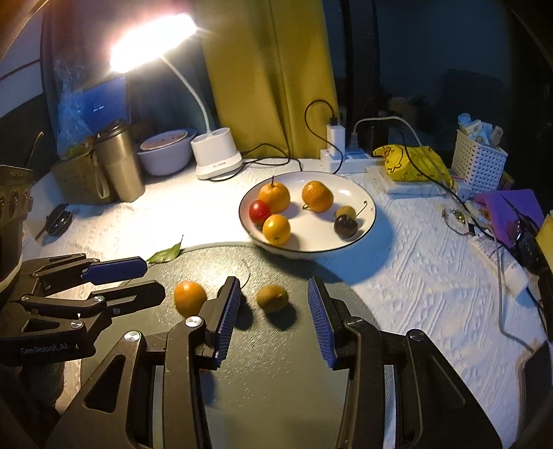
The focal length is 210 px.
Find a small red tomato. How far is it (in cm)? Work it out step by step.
Pixel: (260, 211)
Edge pixels: (252, 220), (265, 203)
Apparent size = √((265 - 252)² + (220 - 203)²) = 21 px
Real size ≈ 2.6 cm
Distance from the camera = focal length · real size / apparent size = 210 · 2.6 / 21 = 26.0 cm
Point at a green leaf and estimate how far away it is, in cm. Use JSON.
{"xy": [164, 256], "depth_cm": 25.2}
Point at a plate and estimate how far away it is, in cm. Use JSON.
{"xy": [314, 237], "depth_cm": 25.5}
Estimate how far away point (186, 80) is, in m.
0.31
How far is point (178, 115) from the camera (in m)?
0.47
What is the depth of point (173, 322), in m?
0.18
